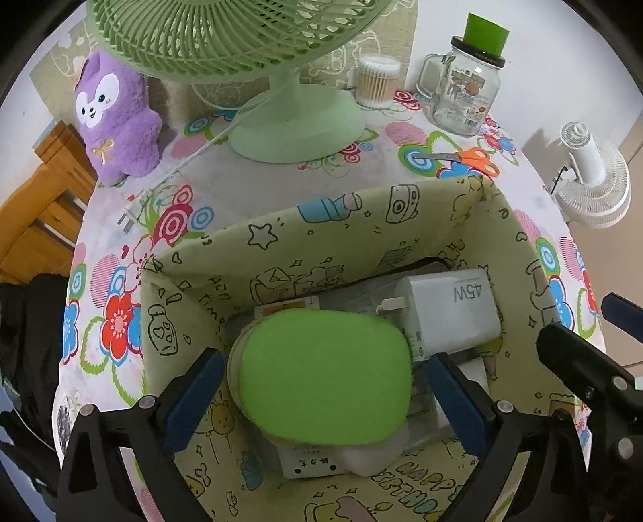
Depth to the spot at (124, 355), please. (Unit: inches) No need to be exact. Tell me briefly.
7 inches.
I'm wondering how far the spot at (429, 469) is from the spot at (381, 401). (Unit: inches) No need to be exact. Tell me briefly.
~2 inches
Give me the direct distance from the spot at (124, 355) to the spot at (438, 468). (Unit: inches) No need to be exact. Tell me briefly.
Best guess: 11 inches.
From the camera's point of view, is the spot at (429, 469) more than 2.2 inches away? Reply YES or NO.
YES.
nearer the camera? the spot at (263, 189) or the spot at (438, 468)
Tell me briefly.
The spot at (438, 468) is in front.
